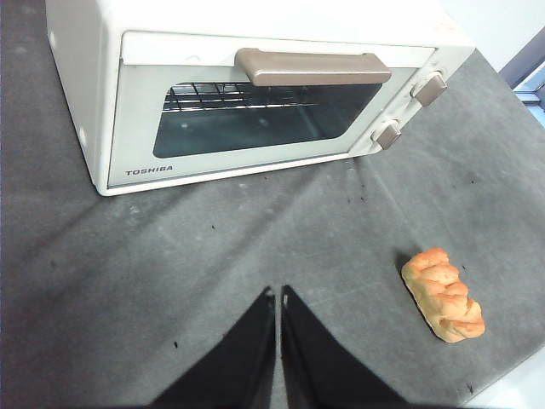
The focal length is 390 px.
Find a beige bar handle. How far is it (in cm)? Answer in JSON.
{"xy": [311, 67], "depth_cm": 27.7}
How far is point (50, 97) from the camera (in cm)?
40.3
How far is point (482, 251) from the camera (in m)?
0.56
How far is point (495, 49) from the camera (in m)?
1.47
